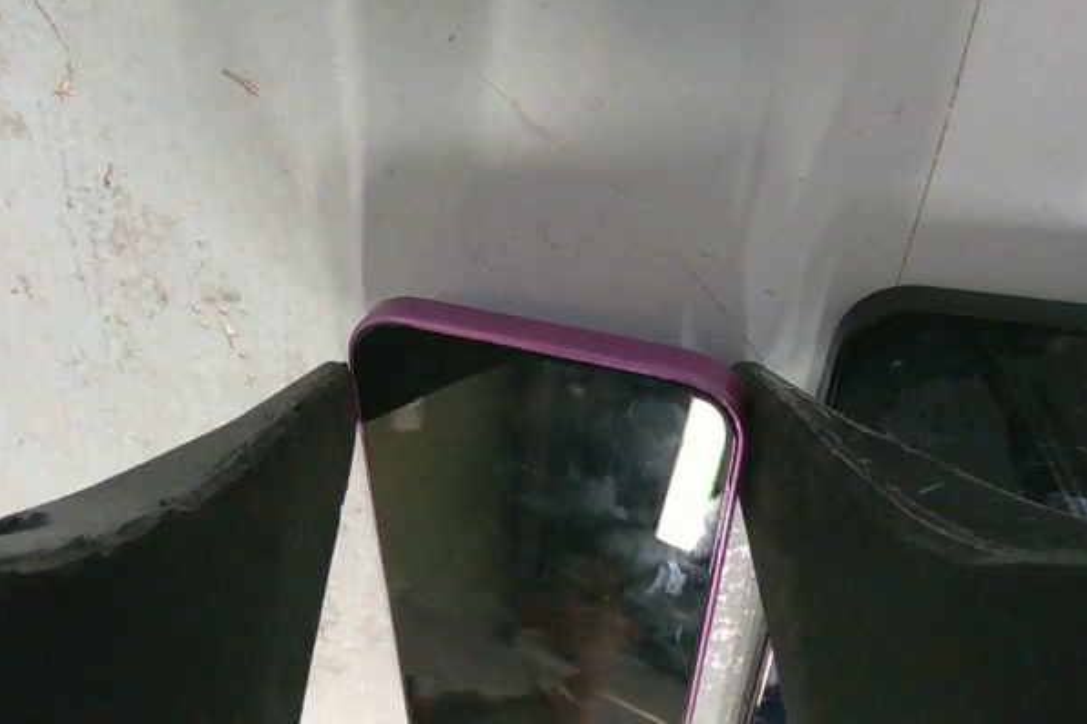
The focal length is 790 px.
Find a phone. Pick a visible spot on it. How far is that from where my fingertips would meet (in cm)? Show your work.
Where the fingertips would meet: at (539, 382), depth ≈ 14.9 cm
Phone: at (555, 431), depth ≈ 14.1 cm
Forward = object depth − fingertip depth = 14.1 − 14.9 = -0.8 cm
Right of the fingertips ≈ 0.3 cm
Down from the fingertips ≈ 0.8 cm
Straight-line distance = √(forward² + right² + down²) = √((-0.8)² + 0.3² + 0.8²) = 1.2 cm
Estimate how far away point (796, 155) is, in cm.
12.9
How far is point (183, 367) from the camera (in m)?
0.17
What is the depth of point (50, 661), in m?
0.06
